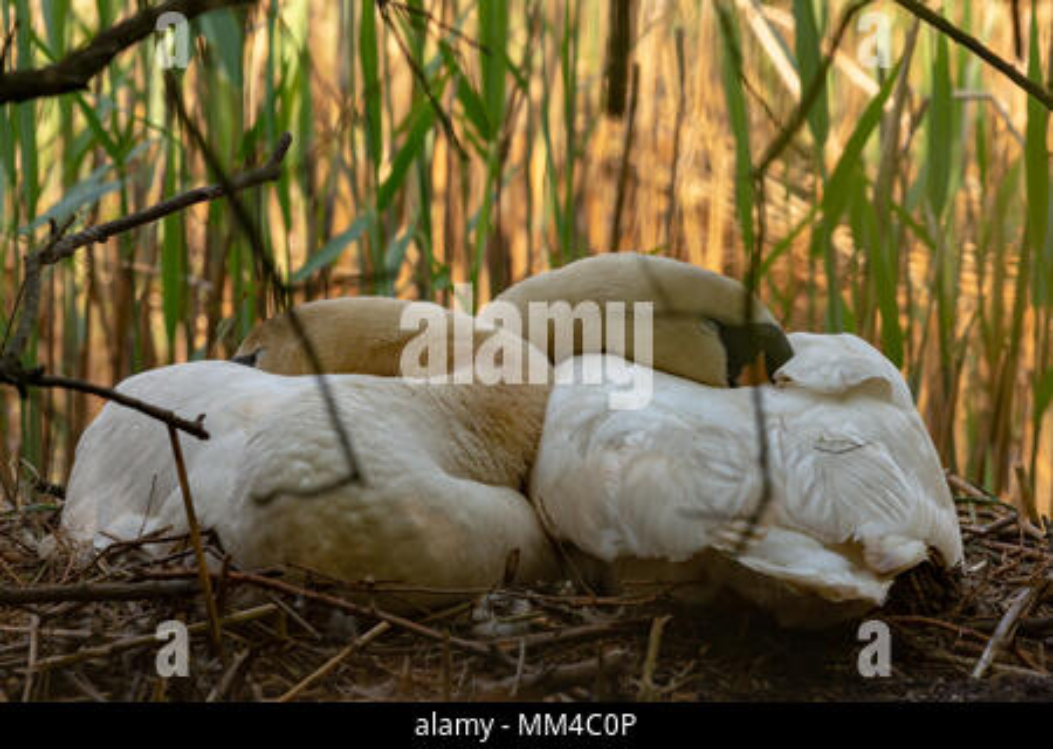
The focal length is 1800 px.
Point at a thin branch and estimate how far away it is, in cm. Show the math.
Location: (281, 293)
Endpoints: (169, 73), (356, 480)
Apparent size = sqrt((356 - 169)**2 + (480 - 73)**2) = 448 px
Actual size ~ 50.1 cm
Distance from the camera = focal length * actual size / apparent size = 1800 * 50.1 / 448 = 201.3 cm
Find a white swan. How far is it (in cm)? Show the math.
Location: (298, 452)
Endpoints: (78, 448), (527, 466)
Apparent size = sqrt((527 - 78)**2 + (466 - 448)**2) = 449 px
Actual size ~ 74.7 cm
Distance from the camera = focal length * actual size / apparent size = 1800 * 74.7 / 449 = 299.5 cm
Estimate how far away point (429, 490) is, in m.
2.883
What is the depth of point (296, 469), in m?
2.833
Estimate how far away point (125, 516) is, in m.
3.190
